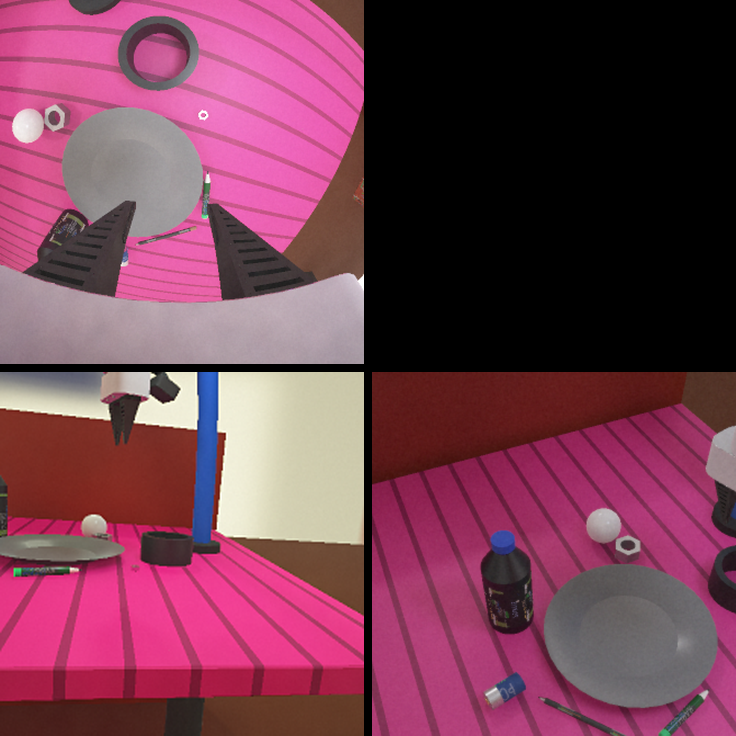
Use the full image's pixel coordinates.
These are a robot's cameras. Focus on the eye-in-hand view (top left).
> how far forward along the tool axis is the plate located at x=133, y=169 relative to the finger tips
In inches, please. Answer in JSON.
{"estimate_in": 8}
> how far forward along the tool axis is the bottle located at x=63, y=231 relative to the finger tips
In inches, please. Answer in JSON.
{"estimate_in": 5}
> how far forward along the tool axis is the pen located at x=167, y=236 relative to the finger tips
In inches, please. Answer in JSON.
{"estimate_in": 8}
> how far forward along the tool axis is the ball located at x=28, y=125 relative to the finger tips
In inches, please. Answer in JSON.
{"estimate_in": 6}
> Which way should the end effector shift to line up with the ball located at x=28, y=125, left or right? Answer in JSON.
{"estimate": "left"}
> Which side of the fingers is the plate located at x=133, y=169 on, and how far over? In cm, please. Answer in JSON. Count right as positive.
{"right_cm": -7}
